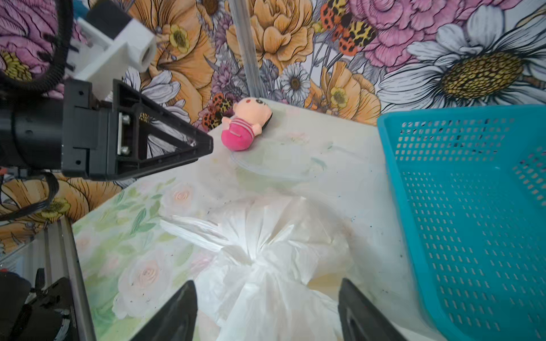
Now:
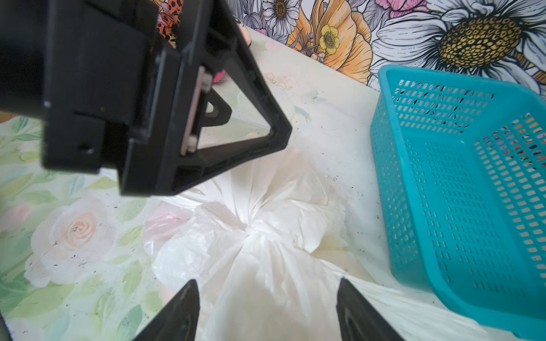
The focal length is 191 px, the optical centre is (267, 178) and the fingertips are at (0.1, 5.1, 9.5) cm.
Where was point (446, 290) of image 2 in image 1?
[451, 329]
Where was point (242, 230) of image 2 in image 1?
[249, 265]
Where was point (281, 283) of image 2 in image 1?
[274, 306]
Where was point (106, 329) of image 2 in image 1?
out of view
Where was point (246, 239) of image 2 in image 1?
[252, 272]
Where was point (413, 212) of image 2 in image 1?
[411, 246]
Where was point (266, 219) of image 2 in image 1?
[266, 256]
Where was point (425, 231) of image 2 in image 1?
[423, 264]
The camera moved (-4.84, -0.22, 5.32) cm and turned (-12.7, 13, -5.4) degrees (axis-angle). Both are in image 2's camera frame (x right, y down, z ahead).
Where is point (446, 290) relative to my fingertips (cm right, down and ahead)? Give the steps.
Same point in image 1: (451, 329)
Lens distortion: small
Corrected for the turn = (451, 329) rotated by (12.7, -13, 5.4) degrees = (357, 264)
Shift in x = 357 - 446 = -89 px
Pixels from centre = 357 - 267 = 90 px
Depth = (focal length × move right - pixels from centre × move ahead) / shift = (191 × (-4.84) - 90 × 5.32) / (-89) = (-924.44 - 478.8) / (-89) = -1403.24 / (-89) = 15.8 cm
Right of the camera ≈ 14.8 cm
Down from the camera ≈ 8.7 cm
From the fingertips = (right, down, depth) - fingertips = (14.8, 8.7, 15.8) - (0.1, 5.1, 9.5) = (14.7, 3.6, 6.3) cm
Would the fingertips close on that exact spot? no
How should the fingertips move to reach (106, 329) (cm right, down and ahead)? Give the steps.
Same point in image 1: out of view, so can't triangulate
Estimated depth ≈ 21.0 cm
Right of the camera ≈ -17.8 cm
Down from the camera ≈ 15.6 cm
From the fingertips = (right, down, depth) - fingertips = (-17.8, 15.6, 21.0) - (0.1, 5.1, 9.5) = (-17.9, 10.5, 11.5) cm
Would the fingertips close on that exact spot? no
